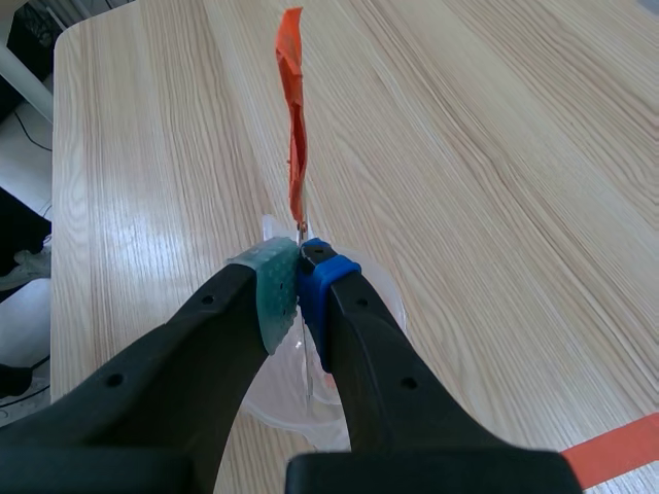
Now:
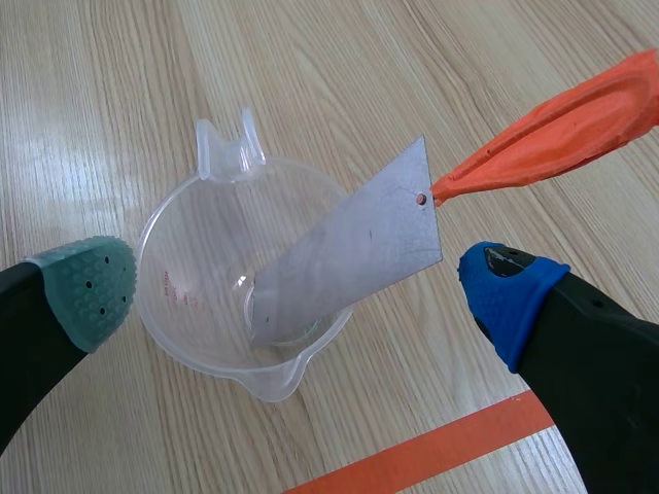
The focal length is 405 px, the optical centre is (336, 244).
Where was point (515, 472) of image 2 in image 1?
out of view
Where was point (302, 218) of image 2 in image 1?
hidden
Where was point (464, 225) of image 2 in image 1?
[497, 290]
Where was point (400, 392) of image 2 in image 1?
hidden
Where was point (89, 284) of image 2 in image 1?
on the gripper
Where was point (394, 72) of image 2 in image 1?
[426, 154]
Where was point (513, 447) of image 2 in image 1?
out of view
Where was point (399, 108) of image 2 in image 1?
[431, 186]
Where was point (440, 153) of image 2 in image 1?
[470, 224]
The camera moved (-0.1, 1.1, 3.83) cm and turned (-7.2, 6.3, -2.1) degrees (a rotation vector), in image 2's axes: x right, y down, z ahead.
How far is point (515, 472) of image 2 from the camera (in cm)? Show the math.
Match in image 1: out of view, so can't triangulate
Estimated depth ≈ 20.9 cm
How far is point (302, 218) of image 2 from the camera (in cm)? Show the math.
Match in image 1: hidden, so can't triangulate
Estimated depth ≈ 26.7 cm
